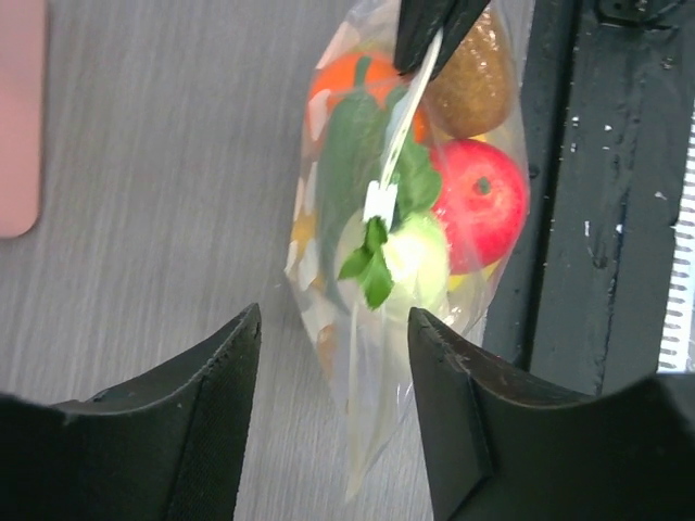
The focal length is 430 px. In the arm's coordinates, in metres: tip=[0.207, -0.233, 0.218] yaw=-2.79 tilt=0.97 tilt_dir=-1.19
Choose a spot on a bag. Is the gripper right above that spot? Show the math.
Bag: at (365, 263)
Where the gripper would land: (350, 308)
Offset right in the picture ≈ 0.009 m
Offset up in the picture ≈ 0.016 m
Picture right, in the arm's axes = (cos(yaw), sin(yaw)) = (cos(-2.79), sin(-2.79)) = (-0.939, -0.344)
Picture up, in the arm's axes = (-sin(yaw), cos(yaw)) = (0.344, -0.939)
Move = offset right × picture right + offset up × picture up = 0.009 × (-0.939, -0.344) + 0.016 × (0.344, -0.939) = (-0.003, -0.018) m
Goal = tip + move = (0.207, -0.233) + (-0.003, -0.018) = (0.204, -0.251) m
Distance to move = √((-0.003)² + (-0.018)²) = 0.018 m
Lined up (within 0.02 m)? 0.018 < 0.02, so yes
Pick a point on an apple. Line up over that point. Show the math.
Apple: at (481, 208)
Where the gripper would land: (350, 308)
Offset right in the picture ≈ 0.069 m
Offset up in the picture ≈ 0.051 m
Picture right, in the arm's axes = (cos(yaw), sin(yaw)) = (cos(-2.79), sin(-2.79)) = (-0.939, -0.344)
Picture up, in the arm's axes = (-sin(yaw), cos(yaw)) = (0.344, -0.939)
Move = offset right × picture right + offset up × picture up = 0.069 × (-0.939, -0.344) + 0.051 × (0.344, -0.939) = (-0.047, -0.072) m
Goal = tip + move = (0.207, -0.233) + (-0.047, -0.072) = (0.160, -0.305) m
Distance to move = √((-0.047)² + (-0.072)²) = 0.086 m
Lined up before the move (within 0.02 m)? 0.086 ≥ 0.02, so no
